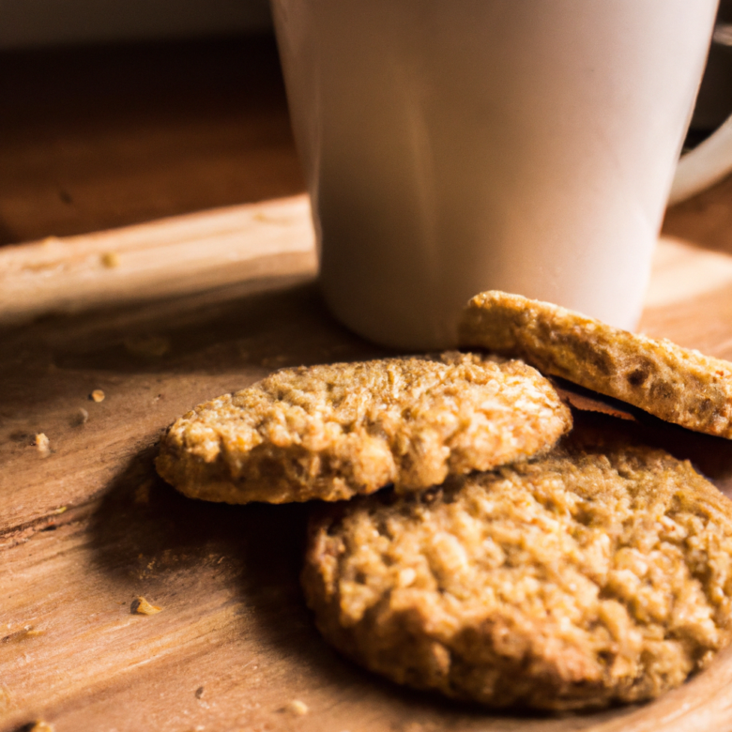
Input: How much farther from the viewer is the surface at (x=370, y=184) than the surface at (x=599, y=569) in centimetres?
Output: Around 5.6 centimetres
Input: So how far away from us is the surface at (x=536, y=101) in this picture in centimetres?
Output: Around 20.3 centimetres
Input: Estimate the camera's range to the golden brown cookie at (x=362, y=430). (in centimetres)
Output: Around 17.9 centimetres
